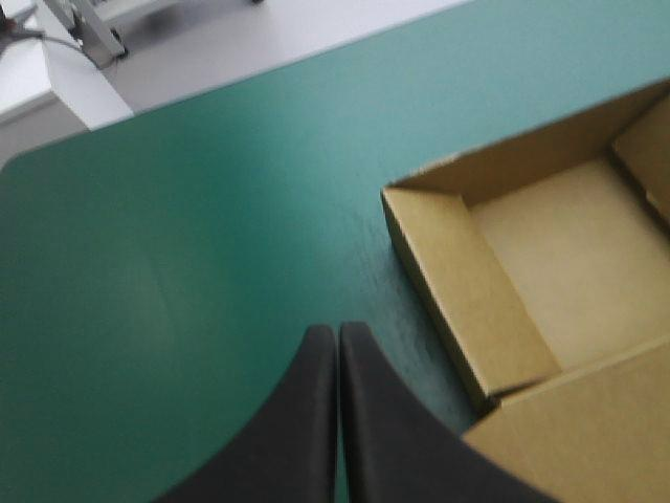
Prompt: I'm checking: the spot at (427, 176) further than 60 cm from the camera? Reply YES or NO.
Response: NO

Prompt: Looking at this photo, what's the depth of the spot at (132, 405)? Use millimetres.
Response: 488

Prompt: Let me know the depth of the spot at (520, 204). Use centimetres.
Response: 50.8

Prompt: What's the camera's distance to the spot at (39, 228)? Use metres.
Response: 0.604

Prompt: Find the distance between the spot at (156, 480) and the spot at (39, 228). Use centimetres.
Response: 32.3

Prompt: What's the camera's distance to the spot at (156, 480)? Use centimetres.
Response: 45.4

